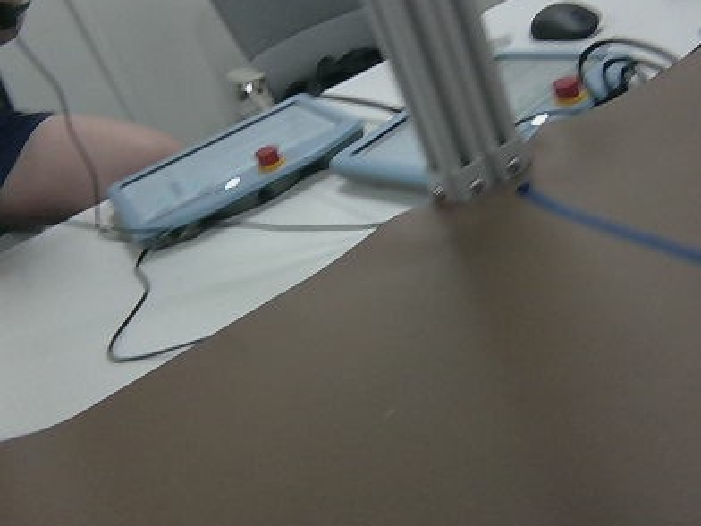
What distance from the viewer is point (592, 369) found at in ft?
1.18

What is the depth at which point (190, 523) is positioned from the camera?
1.234 ft

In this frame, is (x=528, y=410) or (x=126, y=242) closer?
(x=528, y=410)

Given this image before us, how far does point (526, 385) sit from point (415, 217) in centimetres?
22.1

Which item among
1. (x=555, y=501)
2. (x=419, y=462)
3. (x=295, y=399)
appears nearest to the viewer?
(x=555, y=501)

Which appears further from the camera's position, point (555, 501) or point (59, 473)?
point (59, 473)

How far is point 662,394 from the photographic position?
0.33 m

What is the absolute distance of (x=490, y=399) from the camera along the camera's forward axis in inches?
14.48

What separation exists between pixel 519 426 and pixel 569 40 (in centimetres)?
73.2

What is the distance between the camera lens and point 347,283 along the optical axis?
518 millimetres

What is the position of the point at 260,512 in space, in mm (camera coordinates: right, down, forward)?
(-38, 107, 363)

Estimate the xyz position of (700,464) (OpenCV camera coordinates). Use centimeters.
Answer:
(12.7, 7.3, 29.7)

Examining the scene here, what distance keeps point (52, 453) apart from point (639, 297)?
1.053ft

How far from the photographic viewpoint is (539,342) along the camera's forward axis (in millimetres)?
392

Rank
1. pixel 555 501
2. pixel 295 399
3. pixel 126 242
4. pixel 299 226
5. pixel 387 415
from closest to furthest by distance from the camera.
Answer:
pixel 555 501
pixel 387 415
pixel 295 399
pixel 299 226
pixel 126 242

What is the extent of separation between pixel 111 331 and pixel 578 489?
0.58 metres

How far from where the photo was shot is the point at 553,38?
3.224ft

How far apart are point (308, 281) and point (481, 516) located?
0.842ft

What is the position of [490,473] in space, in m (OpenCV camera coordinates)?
(0.056, 0.083, 0.330)

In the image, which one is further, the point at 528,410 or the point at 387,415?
the point at 387,415

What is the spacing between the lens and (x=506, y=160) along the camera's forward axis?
516 millimetres

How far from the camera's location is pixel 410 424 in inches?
14.75

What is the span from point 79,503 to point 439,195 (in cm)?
27.4
